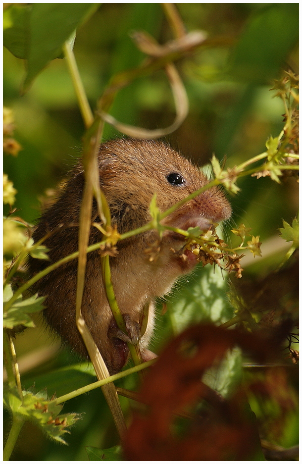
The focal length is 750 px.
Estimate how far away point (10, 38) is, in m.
0.106
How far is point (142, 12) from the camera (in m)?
0.165
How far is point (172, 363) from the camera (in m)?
0.093
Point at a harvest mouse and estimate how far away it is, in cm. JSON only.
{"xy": [131, 257], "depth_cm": 13.3}
